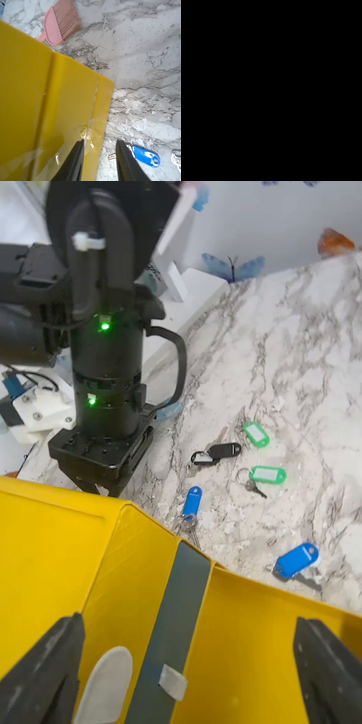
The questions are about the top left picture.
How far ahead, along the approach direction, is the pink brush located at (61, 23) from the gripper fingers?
25.8 cm
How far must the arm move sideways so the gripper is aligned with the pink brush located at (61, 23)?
10.0 cm to the left
